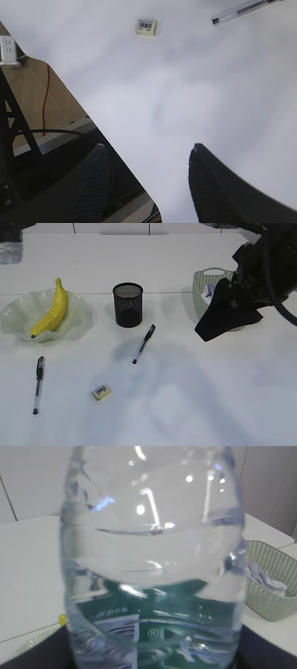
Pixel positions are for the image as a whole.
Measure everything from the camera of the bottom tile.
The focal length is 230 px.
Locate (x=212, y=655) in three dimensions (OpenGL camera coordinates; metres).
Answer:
(0.027, -0.044, -0.097)

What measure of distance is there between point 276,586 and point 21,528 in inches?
35.10

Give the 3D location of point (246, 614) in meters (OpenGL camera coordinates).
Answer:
(0.234, -0.153, -0.550)

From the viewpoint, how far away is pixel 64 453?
2.904ft

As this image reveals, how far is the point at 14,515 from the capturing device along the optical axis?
0.929m

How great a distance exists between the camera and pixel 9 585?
0.628m

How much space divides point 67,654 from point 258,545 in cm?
66.5

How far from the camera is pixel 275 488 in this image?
1433 millimetres

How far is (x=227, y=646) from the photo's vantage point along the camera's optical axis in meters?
0.079

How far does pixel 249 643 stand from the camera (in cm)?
7.4

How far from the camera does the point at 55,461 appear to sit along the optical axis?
892 mm

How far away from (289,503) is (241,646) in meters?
1.824

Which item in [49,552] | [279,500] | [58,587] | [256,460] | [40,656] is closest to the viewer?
[40,656]

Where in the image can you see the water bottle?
[153,562]

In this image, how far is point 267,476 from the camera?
1340 mm

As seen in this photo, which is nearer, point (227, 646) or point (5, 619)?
point (227, 646)

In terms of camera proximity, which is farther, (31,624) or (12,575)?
(12,575)

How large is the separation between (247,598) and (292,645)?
129 millimetres
